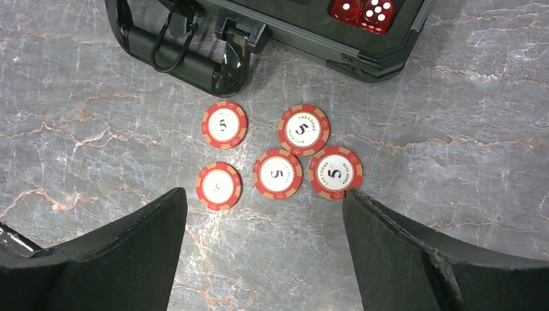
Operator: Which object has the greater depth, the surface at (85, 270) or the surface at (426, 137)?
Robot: the surface at (426, 137)
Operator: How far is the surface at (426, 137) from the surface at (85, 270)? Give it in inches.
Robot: 8.8 inches
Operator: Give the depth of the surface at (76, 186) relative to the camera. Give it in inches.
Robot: 11.6 inches
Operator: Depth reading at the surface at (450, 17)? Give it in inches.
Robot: 8.9 inches
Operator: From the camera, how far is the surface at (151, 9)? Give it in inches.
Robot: 11.2 inches
